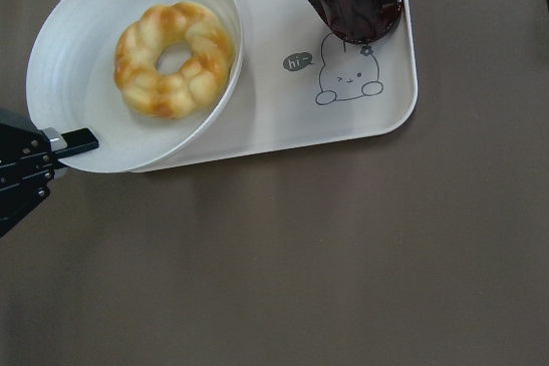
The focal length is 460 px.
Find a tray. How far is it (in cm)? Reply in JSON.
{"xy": [279, 108], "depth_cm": 41.1}
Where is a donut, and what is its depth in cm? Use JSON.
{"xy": [173, 95], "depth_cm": 37.8}
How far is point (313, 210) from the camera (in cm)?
39.4
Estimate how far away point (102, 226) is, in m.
0.474
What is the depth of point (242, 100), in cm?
42.6
